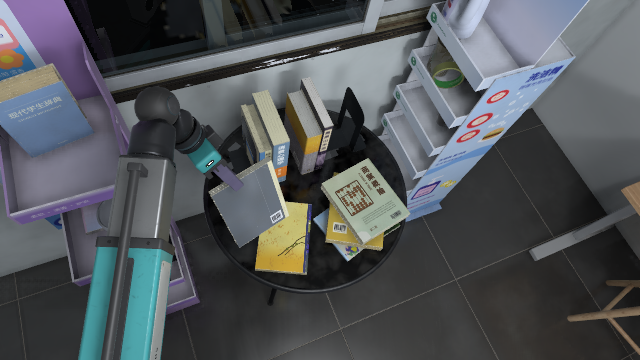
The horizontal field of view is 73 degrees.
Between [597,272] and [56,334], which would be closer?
[56,334]

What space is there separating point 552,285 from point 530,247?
0.201 m

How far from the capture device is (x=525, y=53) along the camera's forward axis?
121.5 centimetres

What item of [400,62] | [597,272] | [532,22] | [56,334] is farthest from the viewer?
[597,272]

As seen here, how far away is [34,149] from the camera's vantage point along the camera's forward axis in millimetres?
951

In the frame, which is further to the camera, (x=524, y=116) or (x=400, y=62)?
(x=524, y=116)

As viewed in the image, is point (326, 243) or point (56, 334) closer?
point (326, 243)

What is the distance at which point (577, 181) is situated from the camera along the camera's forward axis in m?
2.387

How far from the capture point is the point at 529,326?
6.559 feet

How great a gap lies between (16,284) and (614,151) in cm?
282.2

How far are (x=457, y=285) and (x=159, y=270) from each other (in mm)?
1697

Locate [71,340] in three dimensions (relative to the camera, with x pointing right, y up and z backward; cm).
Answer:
(-99.9, -64.5, -174.5)

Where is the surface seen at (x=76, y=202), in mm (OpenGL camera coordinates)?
(-516, -48, -921)

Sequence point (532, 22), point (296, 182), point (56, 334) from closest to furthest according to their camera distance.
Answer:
point (532, 22)
point (296, 182)
point (56, 334)

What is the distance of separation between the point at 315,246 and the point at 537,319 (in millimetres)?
1323

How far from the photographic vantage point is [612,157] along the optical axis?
2.191 m

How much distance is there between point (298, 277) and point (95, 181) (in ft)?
1.966

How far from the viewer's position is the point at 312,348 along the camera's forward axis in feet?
6.048

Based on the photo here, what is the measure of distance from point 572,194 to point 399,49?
4.845ft

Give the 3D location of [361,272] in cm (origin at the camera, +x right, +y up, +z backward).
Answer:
(12.4, -27.6, -129.4)

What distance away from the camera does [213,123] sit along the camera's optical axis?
57.23 inches

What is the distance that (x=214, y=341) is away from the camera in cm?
180.8

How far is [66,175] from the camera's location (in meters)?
0.963
